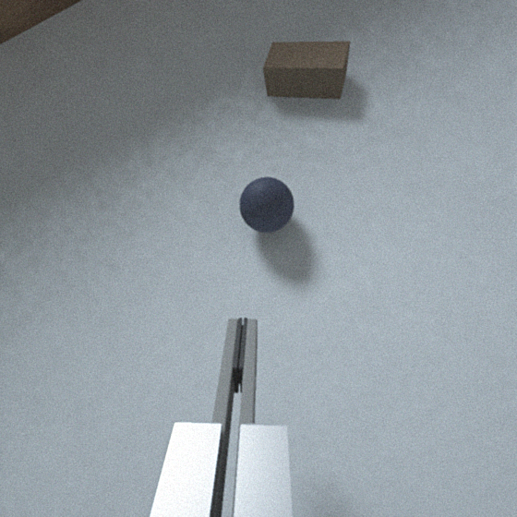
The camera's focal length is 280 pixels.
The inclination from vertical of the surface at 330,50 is 90 deg.
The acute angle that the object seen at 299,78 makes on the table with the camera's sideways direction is 15 deg.
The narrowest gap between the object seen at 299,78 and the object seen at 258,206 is 12 cm.
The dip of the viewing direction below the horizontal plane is 67 deg.
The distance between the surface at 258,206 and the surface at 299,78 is 15 cm.
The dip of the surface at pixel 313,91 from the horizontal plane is 90 deg.
